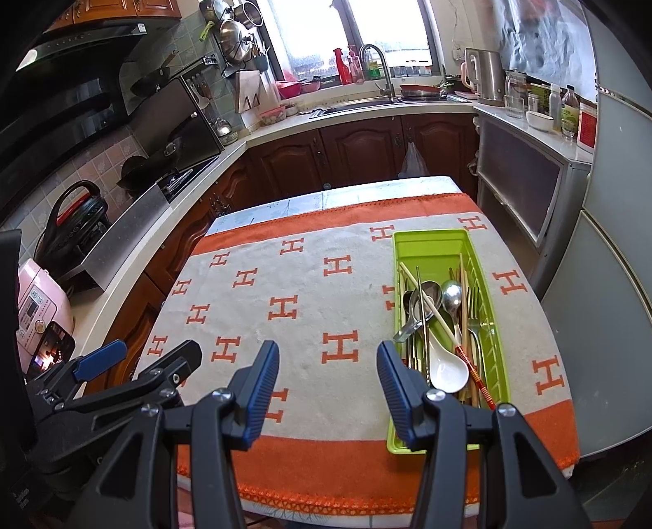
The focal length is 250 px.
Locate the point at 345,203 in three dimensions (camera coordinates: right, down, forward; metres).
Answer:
(0.044, -0.139, 0.563)

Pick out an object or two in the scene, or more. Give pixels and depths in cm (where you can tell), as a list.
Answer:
- pink appliance (42, 307)
- grey cabinet (520, 187): 65.6 cm
- phone (53, 348)
- black cooker (75, 220)
- green slotted tray (430, 239): 36.0 cm
- white ceramic spoon (448, 370): 23.0 cm

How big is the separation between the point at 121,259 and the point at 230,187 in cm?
56.4

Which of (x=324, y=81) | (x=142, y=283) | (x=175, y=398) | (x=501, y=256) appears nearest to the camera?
(x=175, y=398)

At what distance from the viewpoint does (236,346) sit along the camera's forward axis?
342mm

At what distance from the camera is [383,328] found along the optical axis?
30.8cm

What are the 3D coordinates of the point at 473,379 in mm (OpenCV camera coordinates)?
(149, 113, 203)

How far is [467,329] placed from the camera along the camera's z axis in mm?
246

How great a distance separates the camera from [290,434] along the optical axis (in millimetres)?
232

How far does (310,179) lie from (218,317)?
93.2cm

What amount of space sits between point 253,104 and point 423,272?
52.29 inches

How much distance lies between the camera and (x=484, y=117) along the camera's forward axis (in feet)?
2.485

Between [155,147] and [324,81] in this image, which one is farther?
[324,81]

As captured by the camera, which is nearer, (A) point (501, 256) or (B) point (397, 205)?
(A) point (501, 256)

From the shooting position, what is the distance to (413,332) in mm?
256

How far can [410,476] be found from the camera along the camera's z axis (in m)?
0.168

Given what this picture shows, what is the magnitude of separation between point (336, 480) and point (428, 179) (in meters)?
0.633

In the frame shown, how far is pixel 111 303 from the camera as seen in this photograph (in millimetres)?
383
